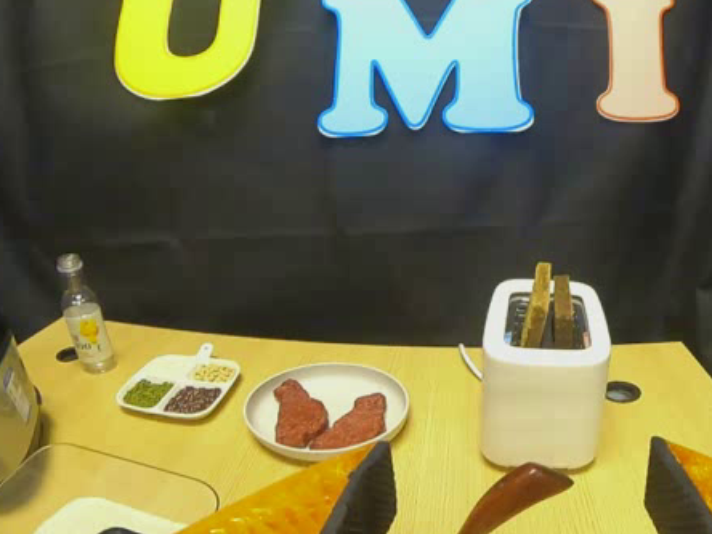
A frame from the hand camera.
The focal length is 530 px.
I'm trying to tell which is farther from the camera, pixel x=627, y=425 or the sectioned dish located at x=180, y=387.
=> sectioned dish located at x=180, y=387
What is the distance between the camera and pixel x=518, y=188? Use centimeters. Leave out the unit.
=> 83.6
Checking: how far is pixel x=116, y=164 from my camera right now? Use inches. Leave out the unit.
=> 36.1
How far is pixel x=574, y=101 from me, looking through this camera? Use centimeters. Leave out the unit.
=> 77.6
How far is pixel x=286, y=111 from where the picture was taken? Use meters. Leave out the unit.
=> 0.871
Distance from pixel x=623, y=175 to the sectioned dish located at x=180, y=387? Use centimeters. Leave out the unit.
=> 80.7
